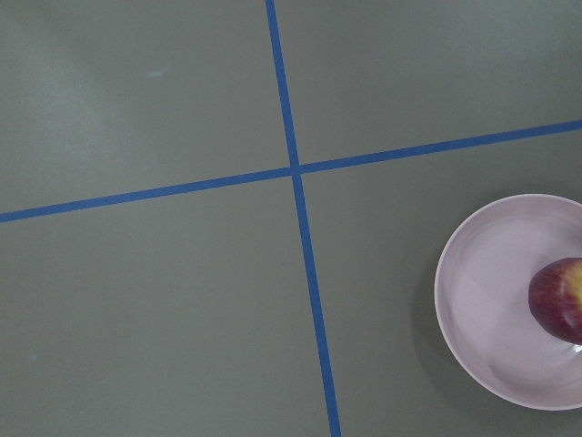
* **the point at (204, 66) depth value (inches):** 19.4
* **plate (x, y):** (487, 292)
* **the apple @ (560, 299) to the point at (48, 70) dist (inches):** 23.6
